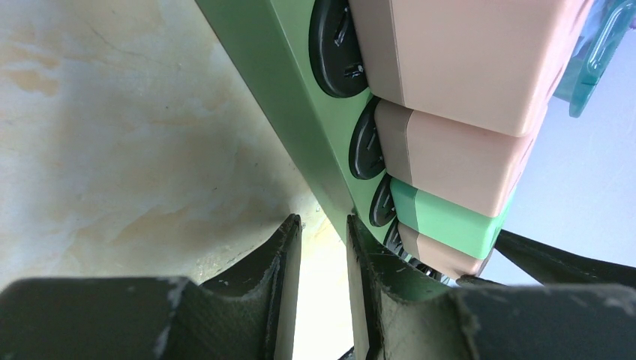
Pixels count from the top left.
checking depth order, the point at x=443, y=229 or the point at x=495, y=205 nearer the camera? the point at x=495, y=205
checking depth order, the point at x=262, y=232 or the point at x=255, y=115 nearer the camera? the point at x=255, y=115
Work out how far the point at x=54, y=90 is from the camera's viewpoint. 6.8 cm
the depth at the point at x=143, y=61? 7.9 cm
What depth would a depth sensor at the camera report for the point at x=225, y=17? 8.1 cm
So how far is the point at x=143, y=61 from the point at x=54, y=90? 2.0 cm
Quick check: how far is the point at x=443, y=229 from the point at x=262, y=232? 8.2 cm
